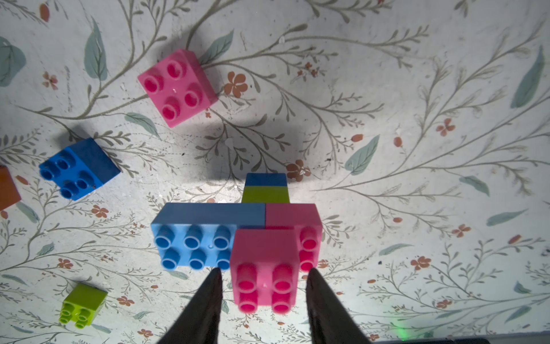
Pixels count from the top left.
left or right: which way must the dark blue lego brick at column 81, row 167 be moved to line up with the gripper? Answer: Right
To bring the joined pink brick at column 295, row 216 to the dark blue lego brick at column 81, row 167, should the robot move it toward the left or the right side of the image? Answer: Left
Advancing 2 inches: do the gripper fingertips pass the joined pink brick at column 295, row 216? Answer: Yep
Would a 1.6 inches forward shift leave the gripper's fingertips short of the dark blue lego brick at column 81, row 167? Answer: Yep
I need the gripper to get away from the joined pink brick at column 295, row 216. In the image, should it go down or up? Answer: Down
